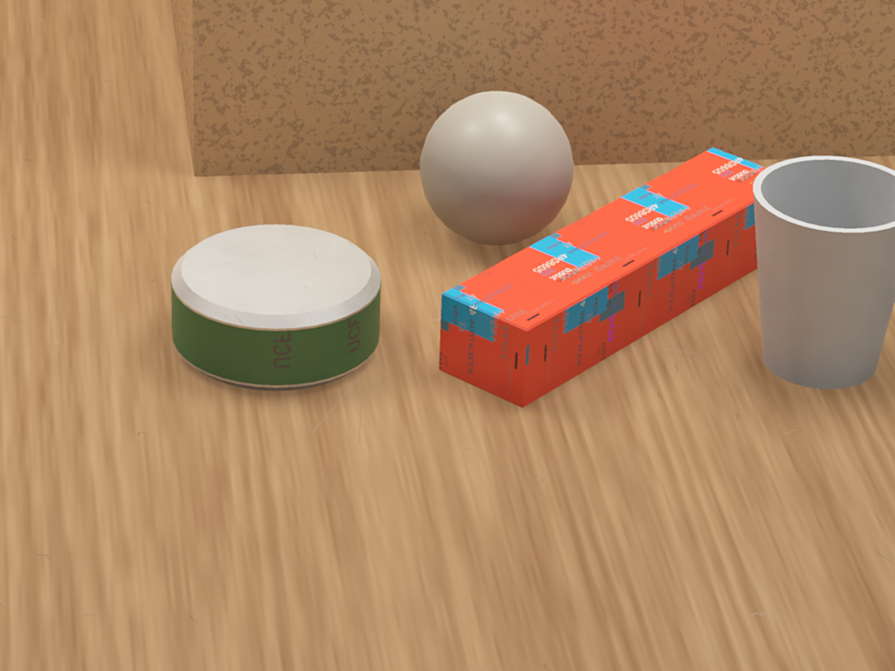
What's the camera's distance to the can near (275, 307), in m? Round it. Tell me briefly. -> Somewhere near 1.2 m.
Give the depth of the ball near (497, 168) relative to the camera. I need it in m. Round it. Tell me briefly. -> Somewhere near 1.3 m.
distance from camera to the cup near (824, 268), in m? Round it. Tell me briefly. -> It's roughly 1.2 m from the lens.
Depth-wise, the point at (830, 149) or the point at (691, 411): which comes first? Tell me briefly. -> The point at (691, 411).
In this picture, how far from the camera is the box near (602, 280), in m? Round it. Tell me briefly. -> About 1.2 m from the camera.
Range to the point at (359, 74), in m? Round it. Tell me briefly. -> 1.4 m or so.
